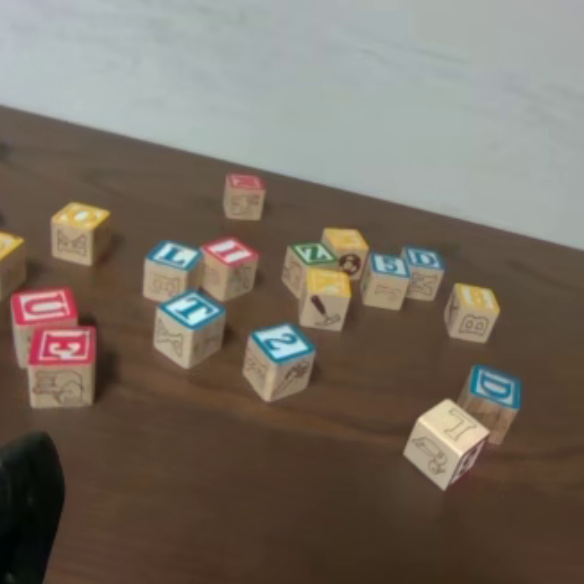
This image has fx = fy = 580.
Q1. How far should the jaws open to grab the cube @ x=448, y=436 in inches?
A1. 1.5in

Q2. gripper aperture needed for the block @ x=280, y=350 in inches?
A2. 1.6in

